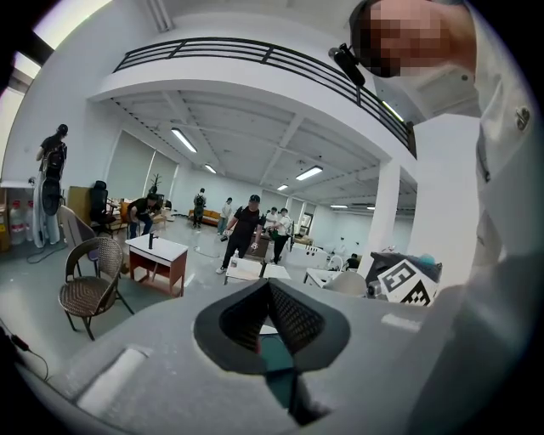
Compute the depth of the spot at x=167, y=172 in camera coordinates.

Approx. 4.41 m.

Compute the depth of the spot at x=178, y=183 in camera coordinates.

Approx. 4.69 m.

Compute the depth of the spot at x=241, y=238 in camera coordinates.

Approx. 2.21 m.

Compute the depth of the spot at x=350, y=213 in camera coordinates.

Approx. 4.51 m.

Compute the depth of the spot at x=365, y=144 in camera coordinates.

Approx. 1.42 m.

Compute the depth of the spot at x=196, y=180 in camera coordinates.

Approx. 4.76 m.

